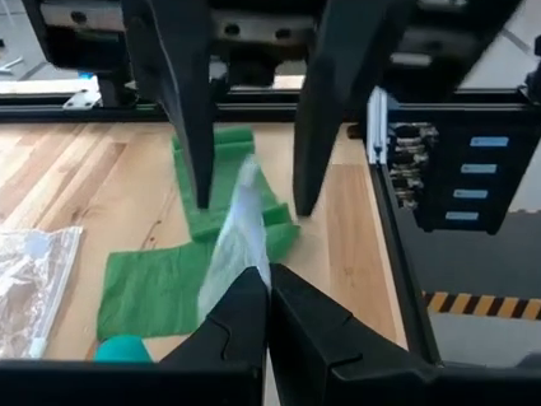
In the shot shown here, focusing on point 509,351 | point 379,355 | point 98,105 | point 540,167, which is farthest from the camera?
point 540,167

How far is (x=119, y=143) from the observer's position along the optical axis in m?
0.564

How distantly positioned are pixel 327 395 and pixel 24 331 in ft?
1.095

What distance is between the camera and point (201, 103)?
13.3 cm

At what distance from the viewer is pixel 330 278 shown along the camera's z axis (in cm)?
36.4

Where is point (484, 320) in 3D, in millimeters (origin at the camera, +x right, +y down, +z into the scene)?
(615, 341, 1258)

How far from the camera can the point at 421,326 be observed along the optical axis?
324 millimetres

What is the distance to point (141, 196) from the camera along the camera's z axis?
46.0cm

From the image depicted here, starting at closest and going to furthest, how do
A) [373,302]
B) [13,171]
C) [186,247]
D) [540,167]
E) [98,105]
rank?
[373,302], [186,247], [13,171], [98,105], [540,167]

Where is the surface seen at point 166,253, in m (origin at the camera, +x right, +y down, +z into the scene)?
(-0.101, 0.049, 0.387)

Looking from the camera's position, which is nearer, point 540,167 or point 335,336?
point 335,336

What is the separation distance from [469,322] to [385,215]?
99.7cm

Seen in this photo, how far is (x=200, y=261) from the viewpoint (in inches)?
14.87

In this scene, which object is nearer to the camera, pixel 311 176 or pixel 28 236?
pixel 311 176

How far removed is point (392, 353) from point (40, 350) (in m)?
0.320

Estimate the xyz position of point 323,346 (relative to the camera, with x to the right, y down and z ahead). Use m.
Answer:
(0.008, 0.022, 0.065)

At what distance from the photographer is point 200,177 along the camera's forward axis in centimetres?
14.0

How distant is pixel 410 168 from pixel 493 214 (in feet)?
0.469

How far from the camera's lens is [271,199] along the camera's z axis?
453 millimetres

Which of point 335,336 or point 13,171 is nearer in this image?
point 335,336

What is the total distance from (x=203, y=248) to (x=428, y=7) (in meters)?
0.283

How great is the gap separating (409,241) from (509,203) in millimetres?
323

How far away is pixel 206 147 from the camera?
138 mm
